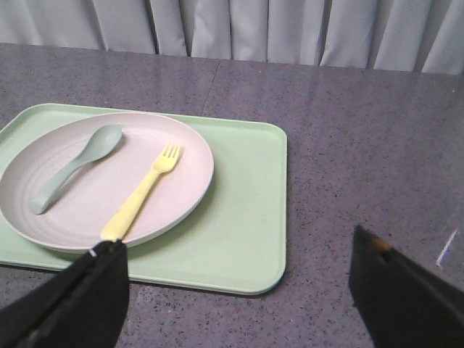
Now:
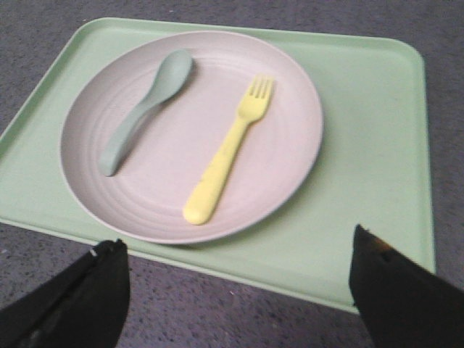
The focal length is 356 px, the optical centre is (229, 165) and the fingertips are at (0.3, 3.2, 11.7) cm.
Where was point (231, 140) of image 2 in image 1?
[145, 184]
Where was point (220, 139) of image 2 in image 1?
[137, 184]
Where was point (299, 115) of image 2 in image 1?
[198, 168]
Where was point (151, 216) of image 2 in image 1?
[73, 241]
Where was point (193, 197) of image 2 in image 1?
[110, 223]
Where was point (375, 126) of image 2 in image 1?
[253, 176]
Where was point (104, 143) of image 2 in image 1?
[36, 190]
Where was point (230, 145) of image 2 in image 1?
[144, 187]
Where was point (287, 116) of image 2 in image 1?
[191, 169]
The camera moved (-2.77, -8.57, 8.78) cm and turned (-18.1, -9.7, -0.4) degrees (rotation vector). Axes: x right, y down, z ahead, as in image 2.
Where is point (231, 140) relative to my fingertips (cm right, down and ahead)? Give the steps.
Same point in image 1: (145, 184)
Lens distortion: small
With the camera's turn undone = (145, 184) rotated by (18.1, 9.7, 0.4) degrees = (206, 70)
Disparity in y = 70 − 140 = -70 px
Pixels from centre = 70 − 165 = -95 px
Depth = (focal length × move down − pixels from centre × move ahead) ÷ disparity = (356 × (-8.57) − (-95) × 8.78) ÷ (-70) = (-3050.92 − (-834.1)) ÷ (-70) = -2216.82 ÷ (-70) = 31.7 cm
Right of the camera = (x − centre x) × depth ÷ focal length = (231 − 229) × 31.7 ÷ 356 = 0.2 cm
Down from the camera = (y − centre y) × depth ÷ focal length = (140 − 165) × 31.7 ÷ 356 = -2.2 cm
Offset = (right, down, depth) − fingertips = (0.2, -2.2, 31.7) − (0.3, 3.2, 11.7) = (-0.1, -5.4, 20.0) cm
Would the fingertips close on that exact spot? no
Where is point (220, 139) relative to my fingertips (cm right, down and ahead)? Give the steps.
Same point in image 1: (137, 184)
Lens distortion: small
With the camera's turn undone = (137, 184) rotated by (18.1, 9.7, 0.4) degrees = (198, 70)
Disparity in y = 70 − 139 = -69 px
Pixels from centre = 70 − 165 = -95 px
Depth = (focal length × move down − pixels from centre × move ahead) ÷ disparity = (356 × (-8.57) − (-95) × 8.78) ÷ (-69) = (-3050.92 − (-834.1)) ÷ (-69) = -2216.82 ÷ (-69) = 32.1 cm
Right of the camera = (x − centre x) × depth ÷ focal length = (220 − 229) × 32.1 ÷ 356 = -0.8 cm
Down from the camera = (y − centre y) × depth ÷ focal length = (139 − 165) × 32.1 ÷ 356 = -2.3 cm
Offset = (right, down, depth) − fingertips = (-0.8, -2.3, 32.1) − (0.3, 3.2, 11.7) = (-1.1, -5.5, 20.4) cm
Would the fingertips close on that exact spot? no
